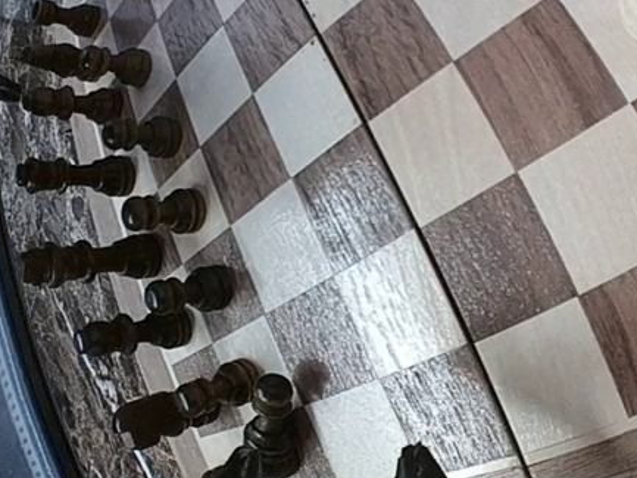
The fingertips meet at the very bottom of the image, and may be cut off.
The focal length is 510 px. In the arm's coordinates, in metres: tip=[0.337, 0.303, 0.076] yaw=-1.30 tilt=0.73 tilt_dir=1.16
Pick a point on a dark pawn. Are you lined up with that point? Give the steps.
Dark pawn: pixel (205, 291)
Spot straight below the gripper: (410, 410)
Offset right in the picture ≈ -0.067 m
Offset up in the picture ≈ 0.027 m
Picture right, in the arm's axes = (cos(yaw), sin(yaw)) = (cos(-1.30), sin(-1.30)) = (0.267, -0.964)
Picture up, in the arm's axes = (-sin(yaw), cos(yaw)) = (0.964, 0.267)
Move = offset right · picture right + offset up · picture up = -0.067 · (0.267, -0.964) + 0.027 · (0.964, 0.267) = (0.008, 0.072) m
New position = tip + move = (0.337, 0.303) + (0.008, 0.072) = (0.345, 0.375) m
Length of the move = √(0.008² + 0.072²) = 0.072 m
Lined up (within 0.02 m)? 0.072 ≥ 0.02, so no
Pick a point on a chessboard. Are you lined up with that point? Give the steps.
Chessboard: pixel (477, 237)
Spot straight below the gripper: (410, 410)
Offset right in the picture ≈ 0.017 m
Offset up in the picture ≈ 0.045 m
Picture right, in the arm's axes = (cos(yaw), sin(yaw)) = (cos(-1.30), sin(-1.30)) = (0.267, -0.964)
Picture up, in the arm's axes = (-sin(yaw), cos(yaw)) = (0.964, 0.267)
Move = offset right · picture right + offset up · picture up = 0.017 · (0.267, -0.964) + 0.045 · (0.964, 0.267) = (0.048, -0.004) m
New position = tip + move = (0.337, 0.303) + (0.048, -0.004) = (0.385, 0.299) m
Length of the move = √(0.048² + (-0.004)²) = 0.048 m
Lined up (within 0.02 m)? 0.048 ≥ 0.02, so no
